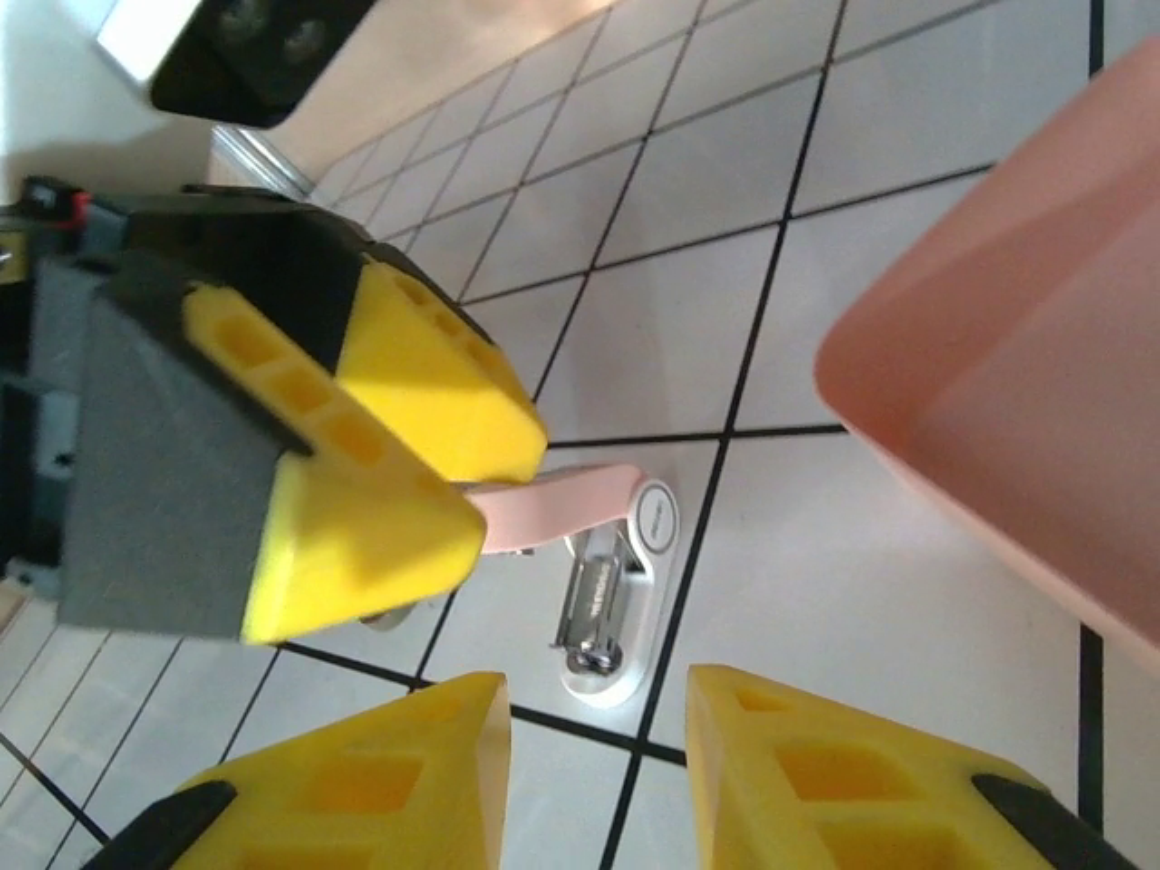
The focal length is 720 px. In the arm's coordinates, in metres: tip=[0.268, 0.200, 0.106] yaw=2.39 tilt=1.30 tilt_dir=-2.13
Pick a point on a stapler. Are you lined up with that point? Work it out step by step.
Stapler: pixel (638, 544)
Where the gripper would land if it went straight down: (852, 868)
Error right in the image ~ -0.033 m
Error up in the image ~ 0.083 m
Image right, in the arm's axes = (cos(yaw), sin(yaw)) = (cos(2.39), sin(2.39)) = (-0.731, 0.683)
Image up, in the arm's axes = (-sin(yaw), cos(yaw)) = (-0.683, -0.731)
Move = error right * image right + error up * image up = -0.033 * (-0.731, 0.683) + 0.083 * (-0.683, -0.731) = (-0.033, -0.083) m
Goal = tip + move = (0.268, 0.200) + (-0.033, -0.083) = (0.235, 0.117) m
Distance to move = sqrt((-0.033)**2 + (-0.083)**2) = 0.089 m
Lined up (within 0.02 m)? 0.089 >= 0.02, so no
